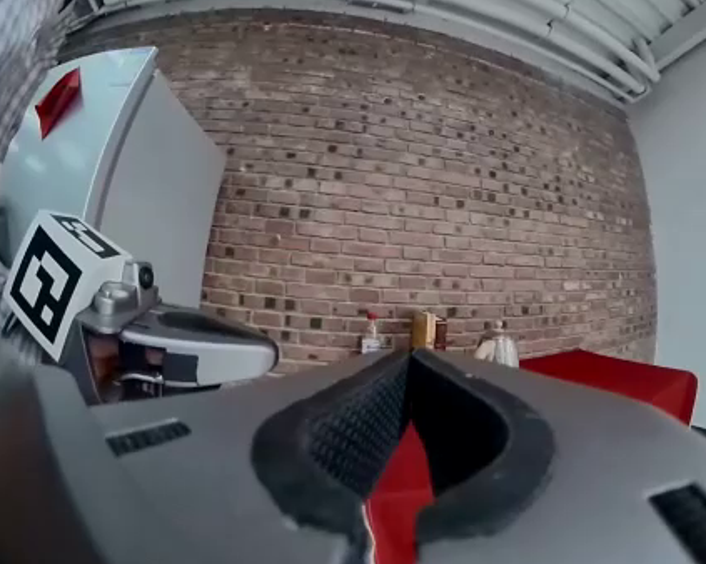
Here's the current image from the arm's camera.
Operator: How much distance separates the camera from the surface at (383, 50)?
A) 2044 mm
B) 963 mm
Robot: B) 963 mm
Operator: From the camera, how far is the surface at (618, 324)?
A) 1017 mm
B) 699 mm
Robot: A) 1017 mm
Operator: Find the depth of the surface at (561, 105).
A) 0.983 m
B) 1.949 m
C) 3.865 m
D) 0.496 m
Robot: A) 0.983 m
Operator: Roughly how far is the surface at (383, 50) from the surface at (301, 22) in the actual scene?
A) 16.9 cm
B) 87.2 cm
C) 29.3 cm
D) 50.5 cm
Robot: D) 50.5 cm
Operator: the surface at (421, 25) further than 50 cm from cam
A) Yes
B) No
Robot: A) Yes
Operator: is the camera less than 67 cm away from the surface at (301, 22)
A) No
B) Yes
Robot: A) No
